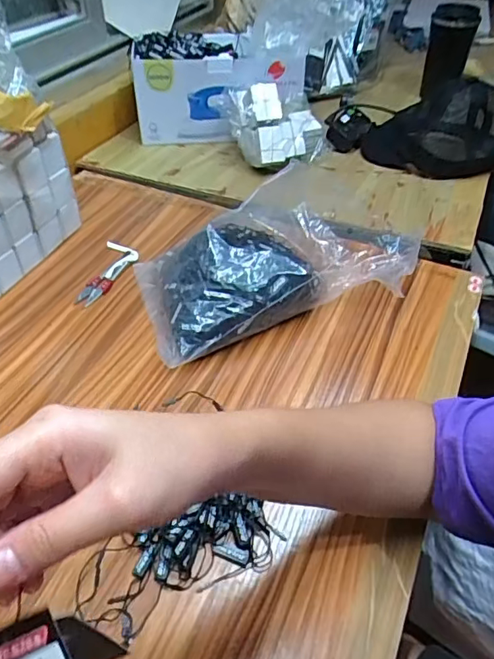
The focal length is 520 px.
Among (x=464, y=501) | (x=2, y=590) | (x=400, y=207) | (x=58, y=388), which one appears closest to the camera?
(x=2, y=590)

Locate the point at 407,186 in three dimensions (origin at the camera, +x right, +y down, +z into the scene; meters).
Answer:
(0.240, -0.215, 0.776)

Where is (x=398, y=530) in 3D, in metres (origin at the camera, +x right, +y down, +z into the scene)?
(0.118, 0.157, 0.404)

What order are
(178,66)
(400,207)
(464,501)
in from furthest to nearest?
1. (178,66)
2. (400,207)
3. (464,501)

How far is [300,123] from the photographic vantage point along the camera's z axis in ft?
2.666

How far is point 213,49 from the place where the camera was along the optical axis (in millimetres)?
859

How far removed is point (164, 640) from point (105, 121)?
78.9cm

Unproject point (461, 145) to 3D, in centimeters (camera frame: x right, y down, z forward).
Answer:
(35.6, -30.5, 86.0)

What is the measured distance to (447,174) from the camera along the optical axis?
77.2cm

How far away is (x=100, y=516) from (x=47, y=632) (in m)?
0.061

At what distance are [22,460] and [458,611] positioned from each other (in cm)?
104.2

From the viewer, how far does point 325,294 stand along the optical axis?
59.0 cm

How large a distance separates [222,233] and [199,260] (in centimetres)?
4.0

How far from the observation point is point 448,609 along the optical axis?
3.276ft

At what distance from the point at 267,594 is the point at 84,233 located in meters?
0.512

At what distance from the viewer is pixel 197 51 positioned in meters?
0.835

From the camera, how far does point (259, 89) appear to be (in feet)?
2.467

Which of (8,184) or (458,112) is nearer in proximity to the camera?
(8,184)

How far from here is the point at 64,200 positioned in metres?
0.655

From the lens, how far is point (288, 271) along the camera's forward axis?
542 mm

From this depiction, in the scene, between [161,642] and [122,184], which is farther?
[122,184]

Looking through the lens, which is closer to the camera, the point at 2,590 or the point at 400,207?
the point at 2,590

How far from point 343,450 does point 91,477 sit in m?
0.155
